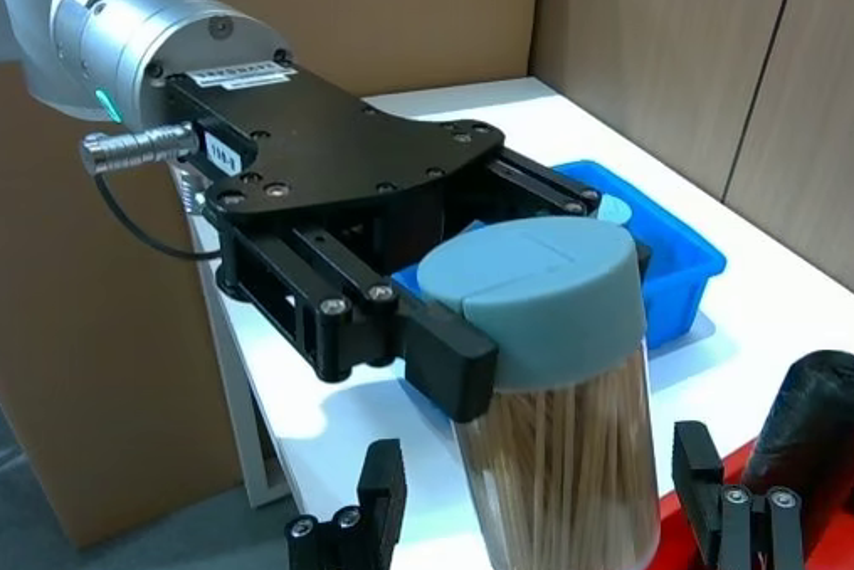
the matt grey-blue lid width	3.9cm
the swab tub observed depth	14.1cm
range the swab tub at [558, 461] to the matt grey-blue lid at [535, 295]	3.9cm
